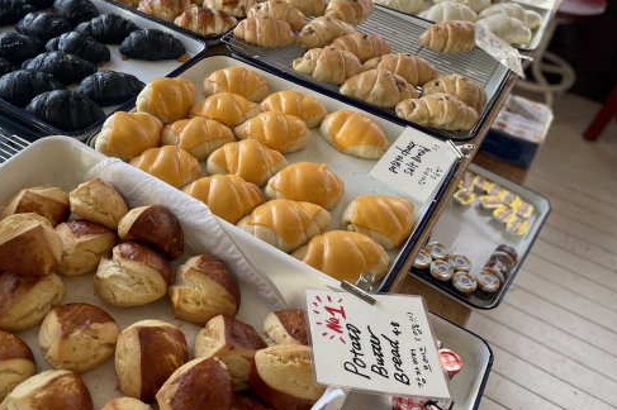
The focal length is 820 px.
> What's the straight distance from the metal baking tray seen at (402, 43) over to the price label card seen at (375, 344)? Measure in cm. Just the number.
61.6
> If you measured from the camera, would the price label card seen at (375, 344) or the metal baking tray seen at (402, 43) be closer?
price label card
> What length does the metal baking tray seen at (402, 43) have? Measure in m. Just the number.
0.397
